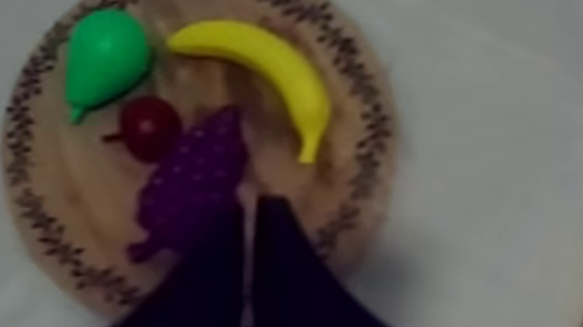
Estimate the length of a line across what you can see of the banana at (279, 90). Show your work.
Real size ≈ 12.2 cm
Edges: (201, 22), (324, 128)
Apparent size = √((324 - 201)² + (128 - 22)²) = 162 px
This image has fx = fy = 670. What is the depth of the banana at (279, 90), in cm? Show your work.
Distance from the camera = focal length × real size / apparent size = 670 × 12.2 / 162 = 50.5 cm
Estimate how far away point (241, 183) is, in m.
0.477
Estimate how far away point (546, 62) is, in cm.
51.0
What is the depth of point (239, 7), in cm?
53.2
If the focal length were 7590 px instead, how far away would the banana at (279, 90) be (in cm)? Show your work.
Distance from the camera = focal length × real size / apparent size = 7590 × 12.2 / 162 = 571.6 cm
